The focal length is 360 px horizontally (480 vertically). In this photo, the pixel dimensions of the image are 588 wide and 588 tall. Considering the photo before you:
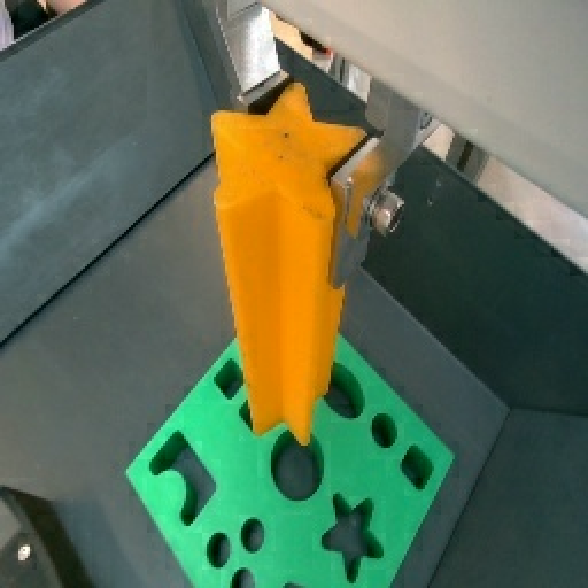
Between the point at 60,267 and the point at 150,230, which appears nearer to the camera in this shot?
the point at 60,267

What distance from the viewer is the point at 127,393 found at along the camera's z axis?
42.5 cm

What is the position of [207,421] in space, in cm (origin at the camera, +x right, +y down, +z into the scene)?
(-8.1, 9.7, 36.4)

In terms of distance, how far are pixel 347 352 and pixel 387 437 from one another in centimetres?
8.0

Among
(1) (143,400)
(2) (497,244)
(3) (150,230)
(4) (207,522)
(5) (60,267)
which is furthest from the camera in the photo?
(3) (150,230)

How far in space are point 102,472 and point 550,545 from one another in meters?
0.441

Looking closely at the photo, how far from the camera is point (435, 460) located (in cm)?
35.1

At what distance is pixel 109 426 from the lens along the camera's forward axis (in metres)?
0.410

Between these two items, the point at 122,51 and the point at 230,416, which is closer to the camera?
the point at 230,416

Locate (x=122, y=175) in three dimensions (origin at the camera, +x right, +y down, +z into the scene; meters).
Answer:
(-0.233, -0.126, 0.505)

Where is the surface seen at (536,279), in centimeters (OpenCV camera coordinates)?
(24.1, -1.1, 34.4)

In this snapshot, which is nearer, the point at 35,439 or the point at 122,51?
the point at 35,439

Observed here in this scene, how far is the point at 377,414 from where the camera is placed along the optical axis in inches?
14.52

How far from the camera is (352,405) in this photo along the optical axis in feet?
1.363

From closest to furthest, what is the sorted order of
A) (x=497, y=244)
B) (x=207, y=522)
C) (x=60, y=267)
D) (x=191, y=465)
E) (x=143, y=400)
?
(x=207, y=522)
(x=497, y=244)
(x=191, y=465)
(x=143, y=400)
(x=60, y=267)

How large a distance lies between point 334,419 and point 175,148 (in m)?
0.384

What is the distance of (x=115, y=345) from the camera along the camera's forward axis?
44.8cm

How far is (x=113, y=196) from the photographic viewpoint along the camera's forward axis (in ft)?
1.641

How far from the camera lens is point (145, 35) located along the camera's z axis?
0.514 metres

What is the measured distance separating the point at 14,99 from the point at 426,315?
0.553 meters

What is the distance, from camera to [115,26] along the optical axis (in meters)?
0.494

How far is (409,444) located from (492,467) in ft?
0.362

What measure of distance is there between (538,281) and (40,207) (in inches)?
22.71
